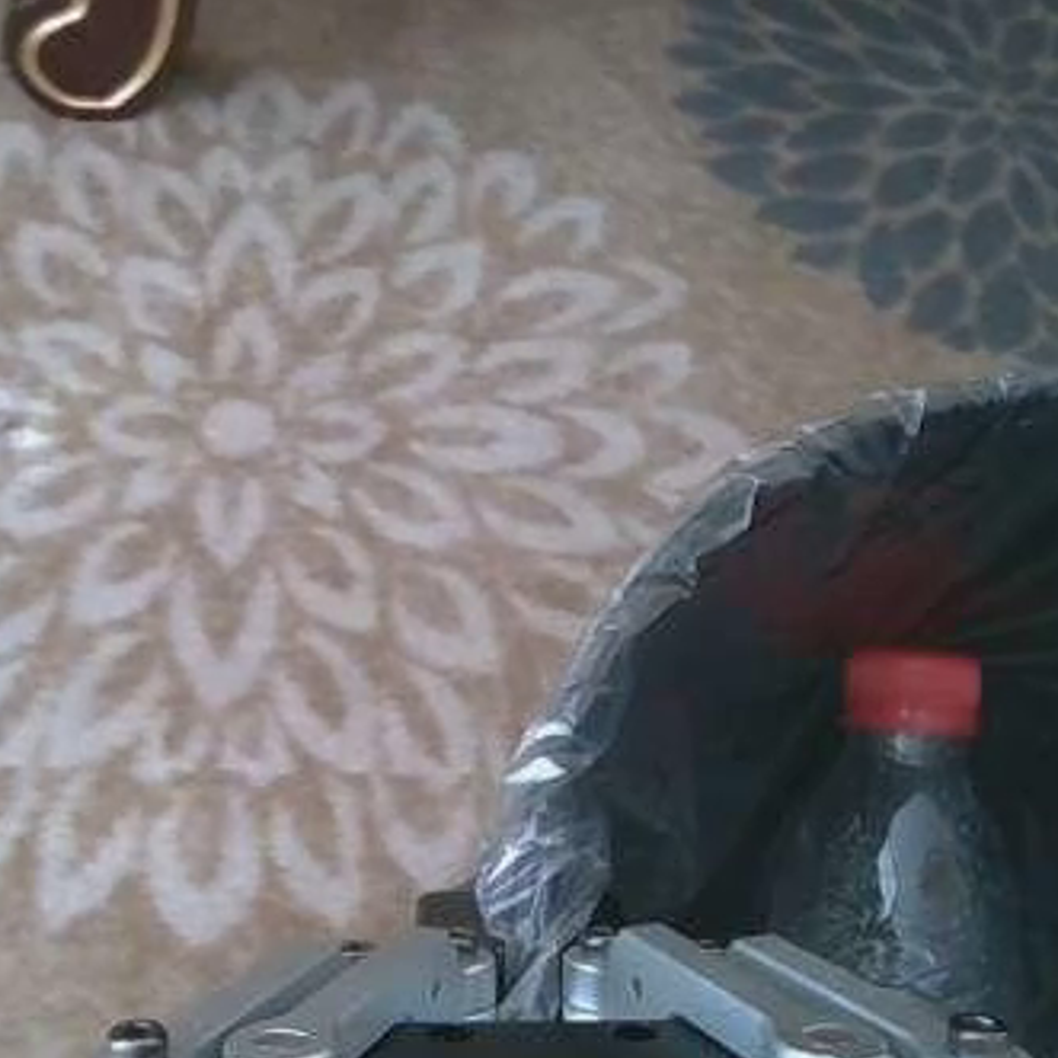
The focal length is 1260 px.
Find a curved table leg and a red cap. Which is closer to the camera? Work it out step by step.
Curved table leg: pixel (100, 17), depth ≈ 57.8 cm
Red cap: pixel (902, 688), depth ≈ 23.9 cm
Depths: 23.9 < 57.8
Answer: red cap
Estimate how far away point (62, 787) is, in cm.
46.7
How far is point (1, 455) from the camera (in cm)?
53.0
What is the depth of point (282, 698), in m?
0.494
